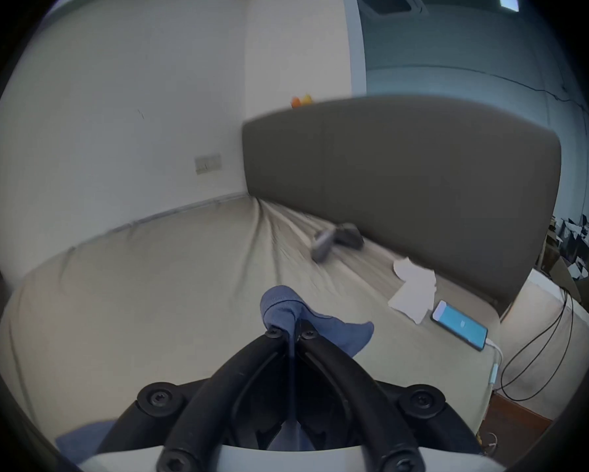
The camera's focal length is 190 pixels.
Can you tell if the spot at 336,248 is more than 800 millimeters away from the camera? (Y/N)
N
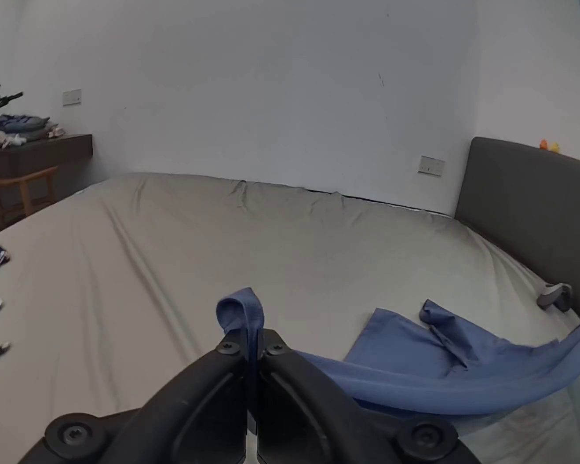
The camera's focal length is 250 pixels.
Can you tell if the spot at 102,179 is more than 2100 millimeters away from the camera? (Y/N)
N
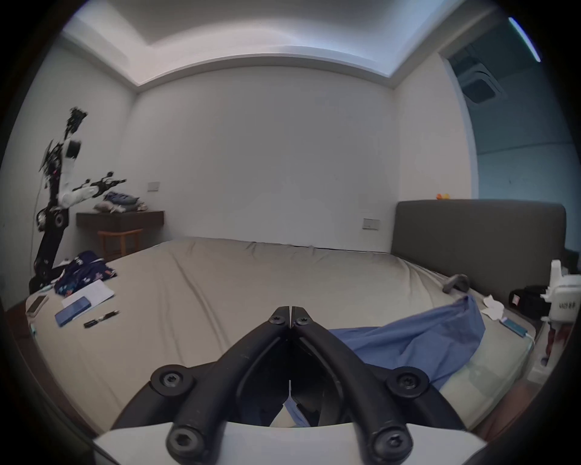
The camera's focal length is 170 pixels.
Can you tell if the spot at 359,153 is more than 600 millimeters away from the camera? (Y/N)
Y
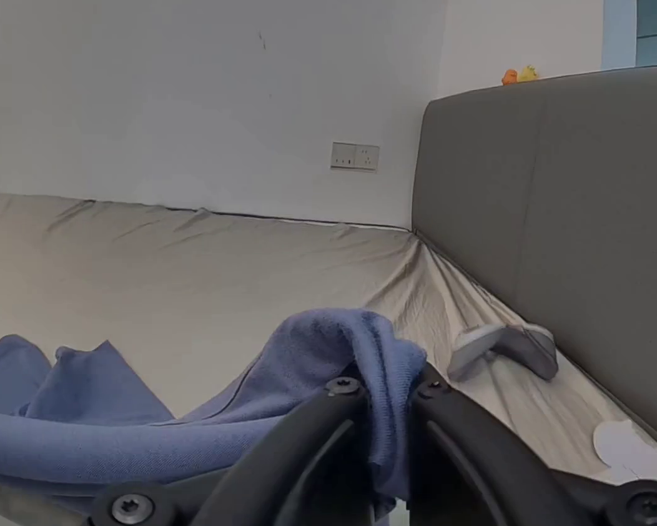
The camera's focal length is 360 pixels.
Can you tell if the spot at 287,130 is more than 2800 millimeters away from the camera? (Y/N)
N
